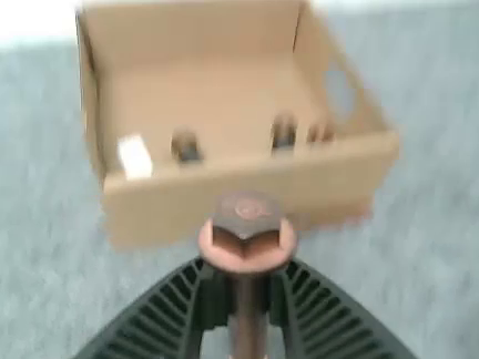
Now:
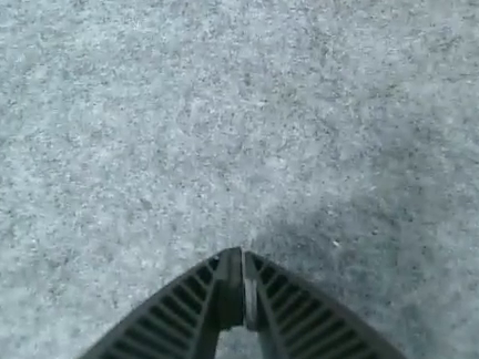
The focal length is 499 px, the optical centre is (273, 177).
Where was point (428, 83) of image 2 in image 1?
hidden
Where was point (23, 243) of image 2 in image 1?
out of view
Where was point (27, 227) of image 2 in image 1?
out of view
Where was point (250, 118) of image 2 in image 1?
out of view
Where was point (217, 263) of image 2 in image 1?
on the gripper
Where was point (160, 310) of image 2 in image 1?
on the gripper
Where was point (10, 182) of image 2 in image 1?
out of view
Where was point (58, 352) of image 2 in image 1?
out of view
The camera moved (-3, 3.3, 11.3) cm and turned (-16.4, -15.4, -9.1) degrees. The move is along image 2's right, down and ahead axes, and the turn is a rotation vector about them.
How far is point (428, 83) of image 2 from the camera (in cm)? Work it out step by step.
Same point in image 1: hidden, so can't triangulate
Depth ≈ 20.2 cm
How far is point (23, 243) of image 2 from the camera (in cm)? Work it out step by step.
Same point in image 1: out of view, so can't triangulate
Depth ≈ 17.7 cm
